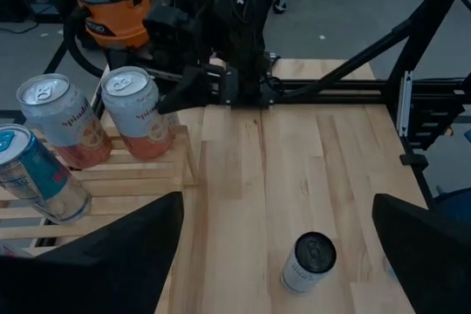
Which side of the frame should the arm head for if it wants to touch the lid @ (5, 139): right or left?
left

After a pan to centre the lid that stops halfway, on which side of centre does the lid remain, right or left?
left

